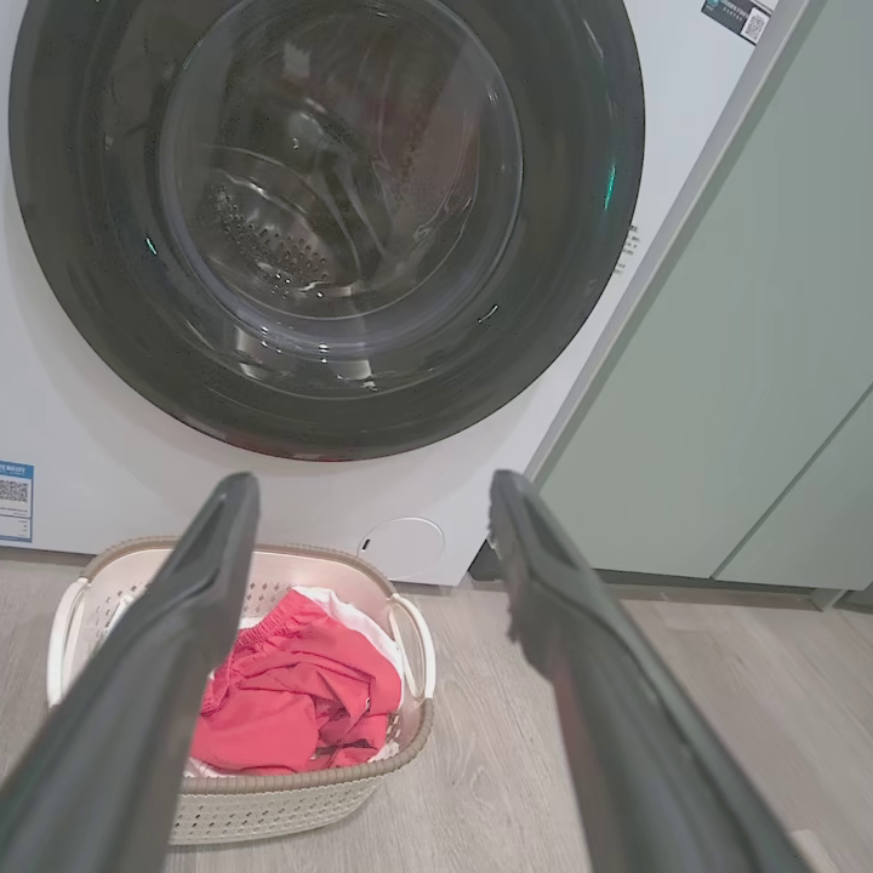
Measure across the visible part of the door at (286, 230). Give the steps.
Real size ≈ 48.2 cm
Edge pixels: (29, 230), (626, 230)
Size in the image = 626 - 29 = 597 px
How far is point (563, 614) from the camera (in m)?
0.07
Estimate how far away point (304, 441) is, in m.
0.59
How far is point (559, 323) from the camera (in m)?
0.56
